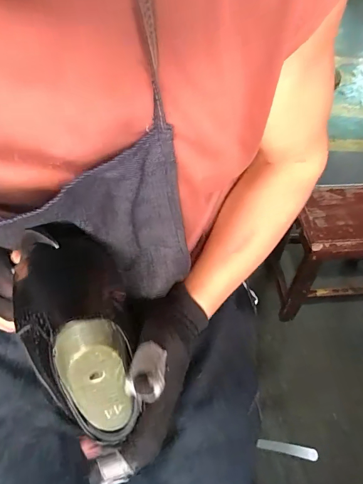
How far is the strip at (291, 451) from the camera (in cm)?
41.8
